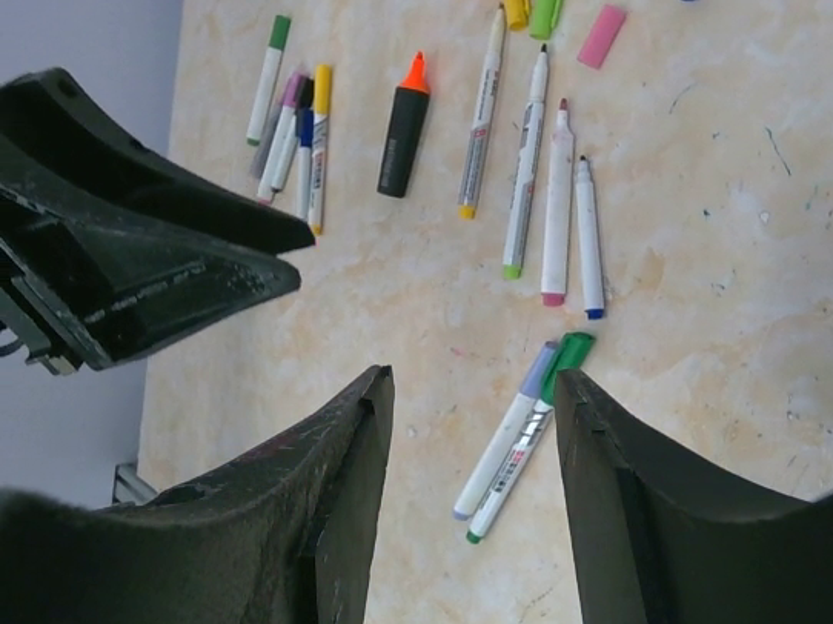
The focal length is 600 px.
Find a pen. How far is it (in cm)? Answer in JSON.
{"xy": [494, 56], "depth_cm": 36.3}
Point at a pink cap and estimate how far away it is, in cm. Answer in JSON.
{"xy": [606, 28], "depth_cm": 30.9}
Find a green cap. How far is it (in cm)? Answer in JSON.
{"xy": [547, 2], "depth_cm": 33.6}
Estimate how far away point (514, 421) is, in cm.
32.9
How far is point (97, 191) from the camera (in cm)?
24.9
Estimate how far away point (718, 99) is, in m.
0.273
